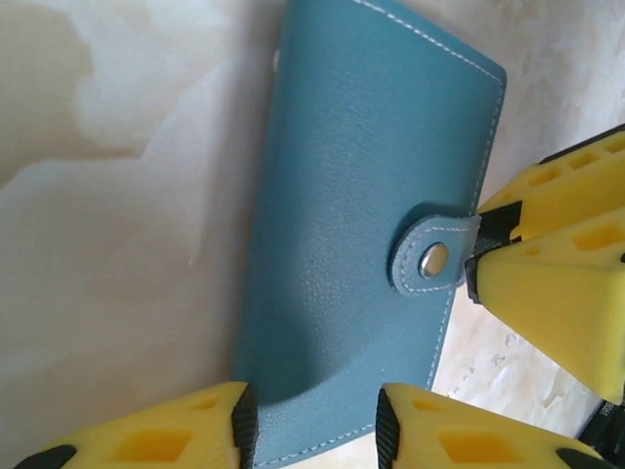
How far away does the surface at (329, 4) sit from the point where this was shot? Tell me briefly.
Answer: Looks like 8.1 centimeters.
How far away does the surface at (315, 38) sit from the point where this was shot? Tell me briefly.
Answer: Looks like 8.2 centimeters.
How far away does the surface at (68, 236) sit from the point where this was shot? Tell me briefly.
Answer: Looks like 7.4 centimeters.
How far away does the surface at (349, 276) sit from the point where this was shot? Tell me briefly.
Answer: Looks like 10.0 centimeters.
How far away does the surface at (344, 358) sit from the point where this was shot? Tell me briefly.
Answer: Looks like 10.6 centimeters.
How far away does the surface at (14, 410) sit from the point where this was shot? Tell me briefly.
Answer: Looks like 7.3 centimeters.
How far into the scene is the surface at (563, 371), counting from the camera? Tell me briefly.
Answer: It's 26.6 centimeters away.
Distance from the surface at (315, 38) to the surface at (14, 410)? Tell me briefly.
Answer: About 8.5 centimeters, straight-line.
